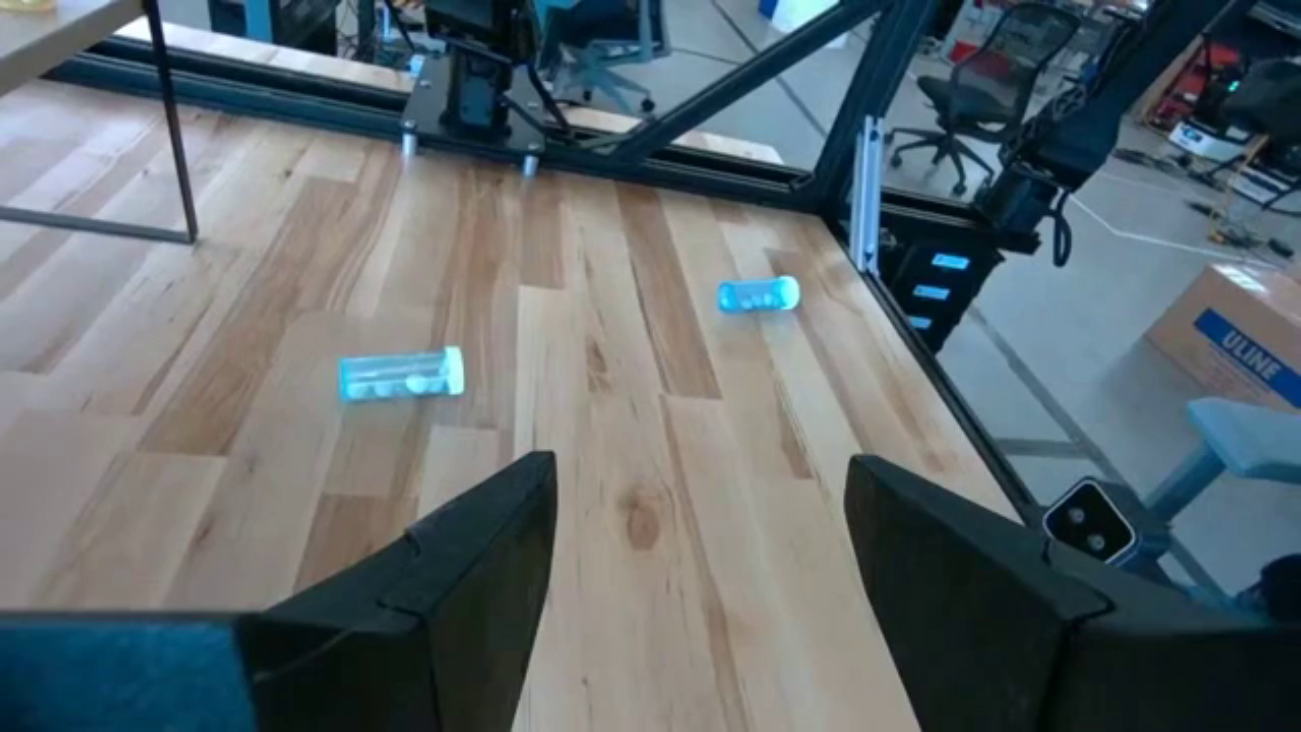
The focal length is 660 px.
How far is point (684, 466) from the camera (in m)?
0.38
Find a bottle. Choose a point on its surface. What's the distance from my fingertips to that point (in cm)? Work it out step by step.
Where the fingertips would meet: at (715, 486), depth ~ 11.0 cm
Bottle: at (403, 375), depth ~ 35.8 cm
Ahead = object depth - fingertip depth = 35.8 - 11.0 = 24.8 cm
Right of the fingertips ~ -14.7 cm
Down from the fingertips ~ -1.7 cm
Straight-line distance = sqrt(ahead**2 + right**2 + down**2) = sqrt(24.8**2 + (-14.7)**2 + (-1.7)**2) = 28.9 cm
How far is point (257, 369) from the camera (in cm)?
35.0
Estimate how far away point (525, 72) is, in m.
0.61
